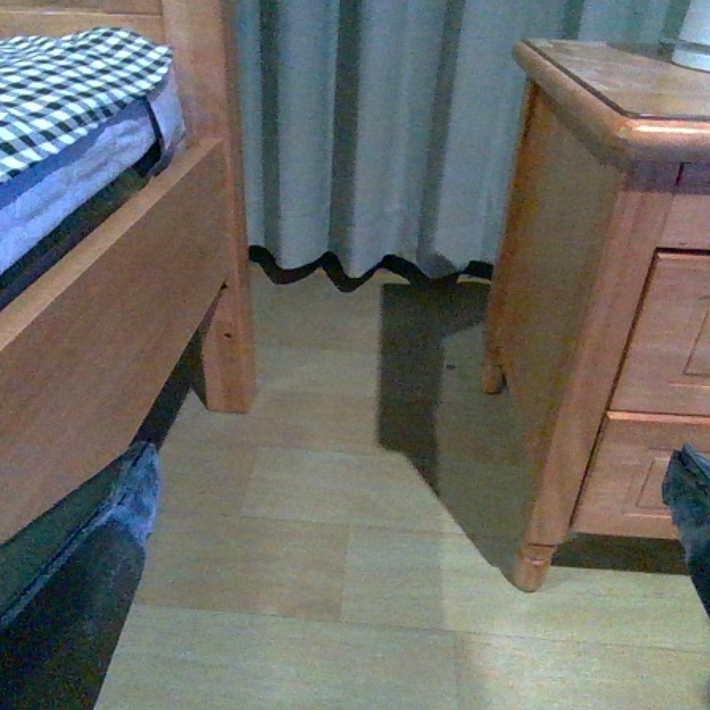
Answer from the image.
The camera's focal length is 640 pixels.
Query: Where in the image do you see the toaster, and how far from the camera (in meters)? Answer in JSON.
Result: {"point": null, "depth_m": null}
